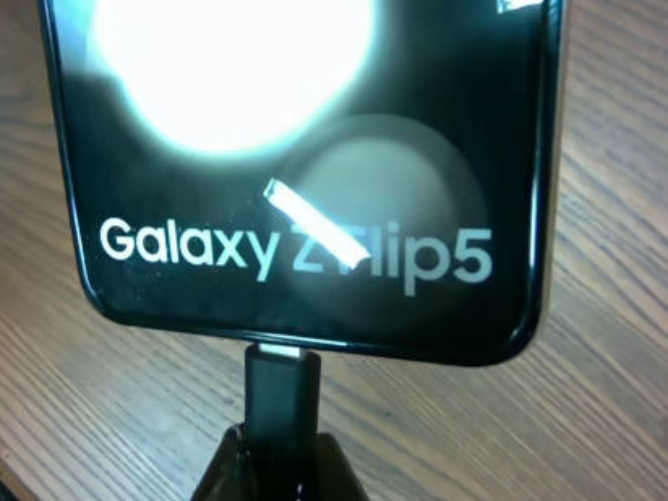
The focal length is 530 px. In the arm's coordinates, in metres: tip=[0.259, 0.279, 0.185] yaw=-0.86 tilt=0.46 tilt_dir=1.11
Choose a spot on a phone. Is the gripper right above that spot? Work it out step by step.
Phone: at (307, 115)
Going straight down, the gripper lands at: (366, 328)
Error right in the picture ≈ 0.006 m, ignoring height (the point only appears left of the landing spot because of the viewpoint)
Error up in the picture ≈ 0.054 m
Picture right, in the arm's axes = (cos(yaw), sin(yaw)) = (cos(-0.86), sin(-0.86)) = (0.652, -0.758)
Picture up, in the arm's axes = (-sin(yaw), cos(yaw)) = (0.758, 0.652)
Move = error right * picture right + error up * picture up = 0.006 * (0.652, -0.758) + 0.054 * (0.758, 0.652) = (0.045, 0.031) m
Target = tip + move = (0.259, 0.279) + (0.045, 0.031) = (0.304, 0.310) m
Length of the move = sqrt(0.045^2 + 0.031^2) = 0.055 m
Lined up (within 0.02 m)? 0.055 >= 0.02, so no
